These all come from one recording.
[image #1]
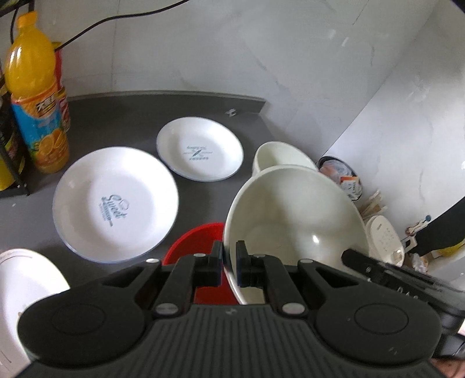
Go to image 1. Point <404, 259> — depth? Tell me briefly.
Looks like 0.971 meters.
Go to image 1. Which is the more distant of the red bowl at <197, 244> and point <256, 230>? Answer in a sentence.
That's the red bowl at <197, 244>.
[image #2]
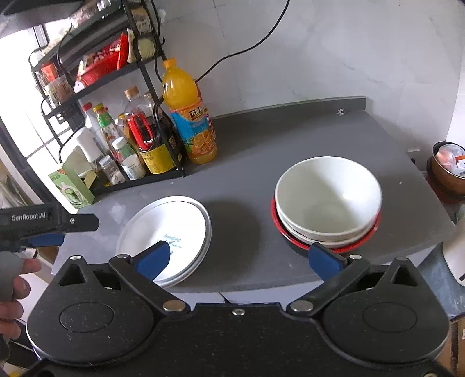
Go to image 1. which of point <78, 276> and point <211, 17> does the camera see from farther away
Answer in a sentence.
Point <211, 17> is further away.
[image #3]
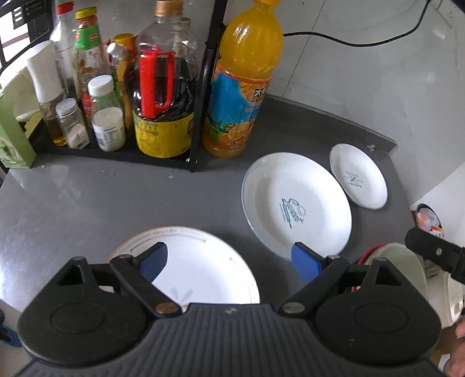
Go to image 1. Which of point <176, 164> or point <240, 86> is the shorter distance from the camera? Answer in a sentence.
That would be point <176, 164>.
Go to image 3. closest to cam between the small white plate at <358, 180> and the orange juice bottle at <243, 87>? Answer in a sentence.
The orange juice bottle is closer to the camera.
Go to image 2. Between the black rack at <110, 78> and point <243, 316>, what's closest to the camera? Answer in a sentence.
Point <243, 316> is closer.
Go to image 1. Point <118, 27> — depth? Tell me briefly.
Depth: 0.278 meters.
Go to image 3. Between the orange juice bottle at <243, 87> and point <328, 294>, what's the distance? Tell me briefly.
0.263 meters or so.
